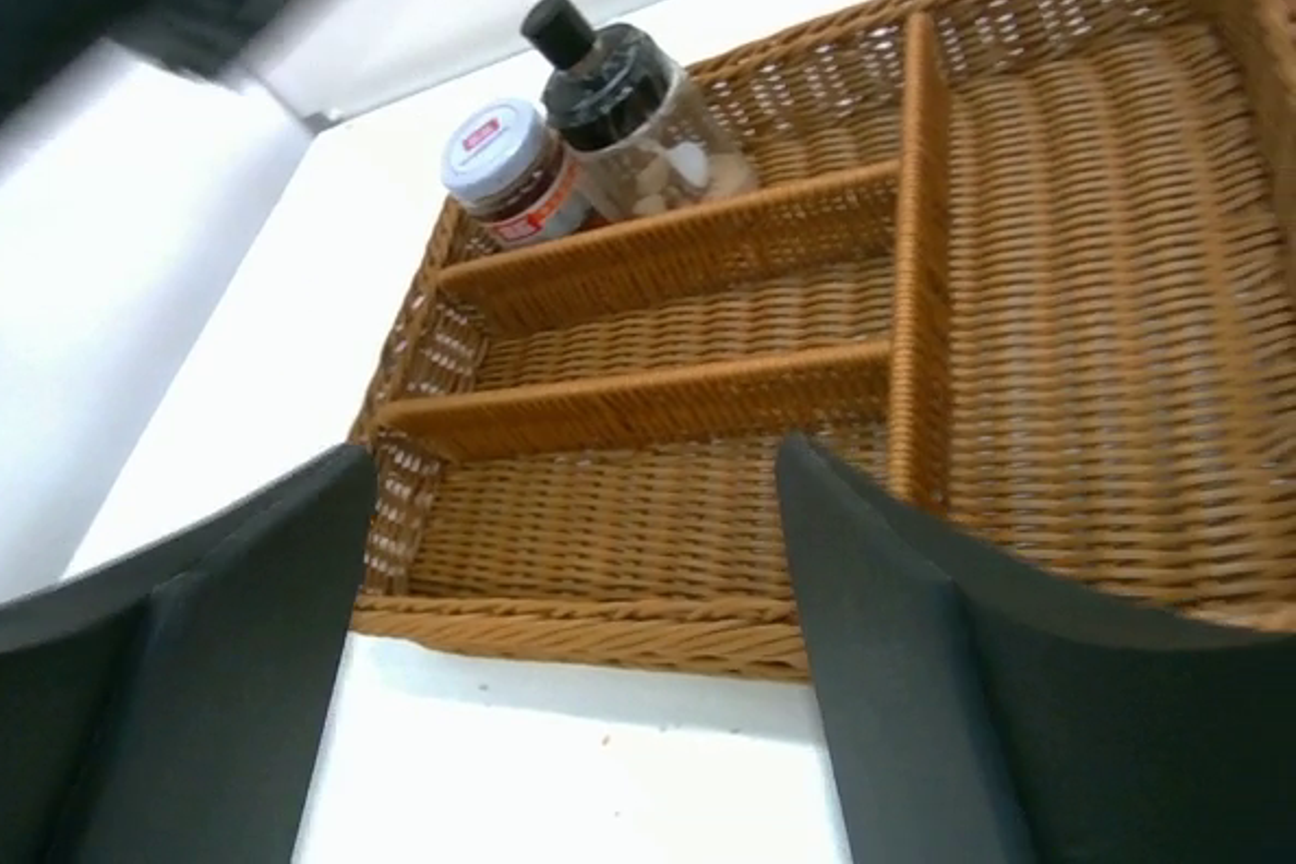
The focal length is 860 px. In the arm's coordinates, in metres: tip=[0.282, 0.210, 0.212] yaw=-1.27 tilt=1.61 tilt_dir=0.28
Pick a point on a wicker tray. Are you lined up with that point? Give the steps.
Wicker tray: pixel (620, 631)
Spot straight below the gripper: (917, 749)
Error right in the image ~ -0.071 m
Error up in the image ~ 0.035 m
Image right, in the arm's axes = (cos(yaw), sin(yaw)) = (cos(-1.27), sin(-1.27)) = (0.296, -0.955)
Image up, in the arm's axes = (-sin(yaw), cos(yaw)) = (0.955, 0.296)
Move = error right * image right + error up * image up = -0.071 * (0.296, -0.955) + 0.035 * (0.955, 0.296) = (0.012, 0.078) m
New position = tip + move = (0.282, 0.210) + (0.012, 0.078) = (0.294, 0.288) m
Length of the move = sqrt(0.012**2 + 0.078**2) = 0.079 m
Lined up (within 0.02 m)? 0.079 >= 0.02, so no
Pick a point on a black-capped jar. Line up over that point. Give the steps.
Black-capped jar: pixel (609, 99)
Spot straight below the gripper: (917, 749)
Error right in the image ~ -0.034 m
Error up in the image ~ 0.241 m
Image right, in the arm's axes = (cos(yaw), sin(yaw)) = (cos(-1.27), sin(-1.27)) = (0.296, -0.955)
Image up, in the arm's axes = (-sin(yaw), cos(yaw)) = (0.955, 0.296)
Move = error right * image right + error up * image up = -0.034 * (0.296, -0.955) + 0.241 * (0.955, 0.296) = (0.220, 0.104) m
New position = tip + move = (0.282, 0.210) + (0.220, 0.104) = (0.502, 0.314) m
Length of the move = sqrt(0.220**2 + 0.104**2) = 0.243 m
Lined up to begin with (within 0.02 m)? 0.243 >= 0.02, so no
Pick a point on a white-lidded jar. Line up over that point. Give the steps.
White-lidded jar: pixel (513, 177)
Spot straight below the gripper: (917, 749)
Error right in the image ~ -0.100 m
Error up in the image ~ 0.254 m
Image right, in the arm's axes = (cos(yaw), sin(yaw)) = (cos(-1.27), sin(-1.27)) = (0.296, -0.955)
Image up, in the arm's axes = (-sin(yaw), cos(yaw)) = (0.955, 0.296)
Move = error right * image right + error up * image up = -0.100 * (0.296, -0.955) + 0.254 * (0.955, 0.296) = (0.213, 0.171) m
New position = tip + move = (0.282, 0.210) + (0.213, 0.171) = (0.495, 0.381) m
Length of the move = sqrt(0.213**2 + 0.171**2) = 0.273 m
Lined up to begin with (within 0.02 m)? 0.273 >= 0.02, so no
